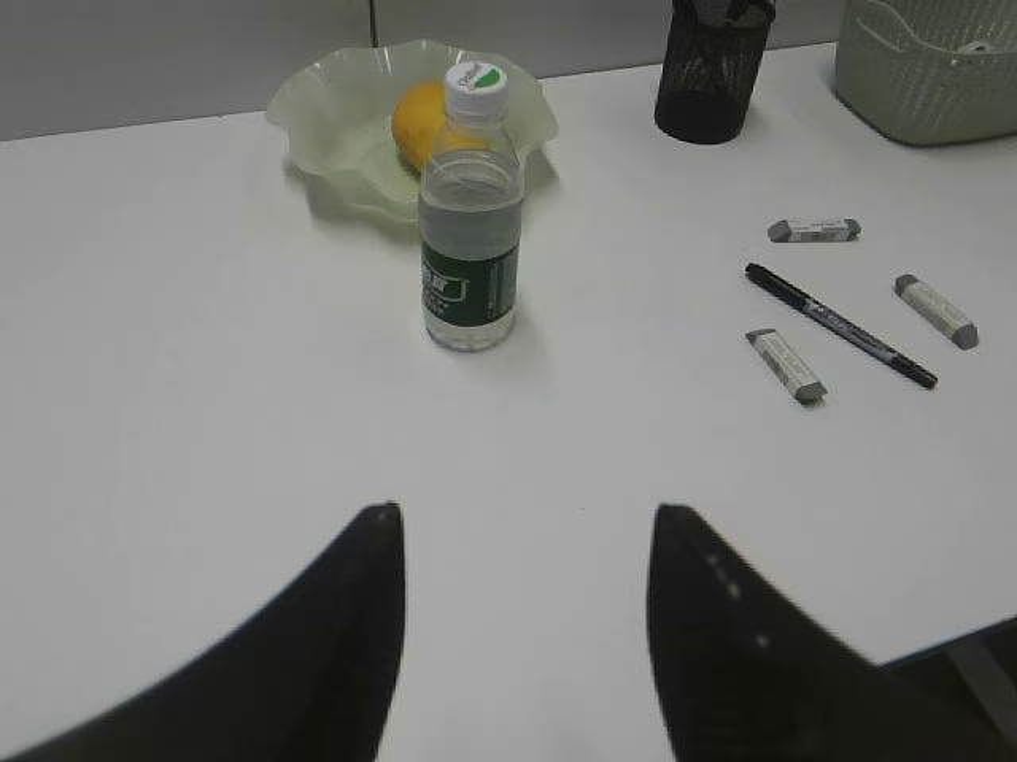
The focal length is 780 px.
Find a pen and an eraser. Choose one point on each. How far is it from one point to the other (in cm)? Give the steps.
Pen: pixel (760, 277), depth ≈ 53.7 cm
Eraser: pixel (785, 364), depth ≈ 47.7 cm
Gap in the image plane ≈ 5.9 cm
Depth gap = 53.7 − 47.7 = 6.0 cm
Straight-line distance = √(gap in the image plane² + depth gap²) = √(5.9² + 6.0²) = 8.4 cm
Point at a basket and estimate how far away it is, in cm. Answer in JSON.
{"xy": [927, 67], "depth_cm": 62.6}
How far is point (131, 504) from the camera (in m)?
0.401
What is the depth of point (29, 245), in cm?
53.9
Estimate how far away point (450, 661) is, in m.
0.351
